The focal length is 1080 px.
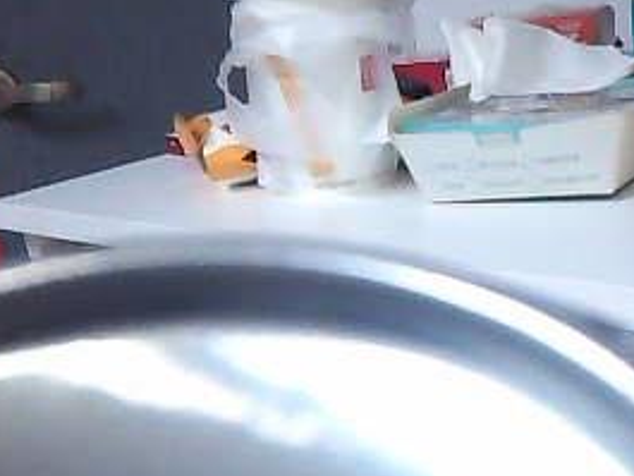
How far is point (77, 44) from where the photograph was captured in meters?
1.402

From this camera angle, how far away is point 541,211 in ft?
1.741

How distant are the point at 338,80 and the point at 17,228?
10.37 inches

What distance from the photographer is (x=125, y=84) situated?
1.413 metres

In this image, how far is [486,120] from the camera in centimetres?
54.8

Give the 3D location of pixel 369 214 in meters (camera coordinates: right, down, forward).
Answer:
(0.028, -0.013, 0.578)

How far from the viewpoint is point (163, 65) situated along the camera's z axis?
4.617 feet

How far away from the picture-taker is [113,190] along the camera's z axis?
753mm

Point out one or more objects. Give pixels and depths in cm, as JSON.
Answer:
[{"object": "tissue box", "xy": [541, 135], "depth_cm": 52.8}]

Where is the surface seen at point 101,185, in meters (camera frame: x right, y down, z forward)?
(-0.146, -0.034, 0.778)

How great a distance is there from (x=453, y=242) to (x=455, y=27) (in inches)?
14.76

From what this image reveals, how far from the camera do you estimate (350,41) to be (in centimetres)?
60.4

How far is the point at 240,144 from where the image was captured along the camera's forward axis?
26.32 inches

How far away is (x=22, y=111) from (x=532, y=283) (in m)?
1.099
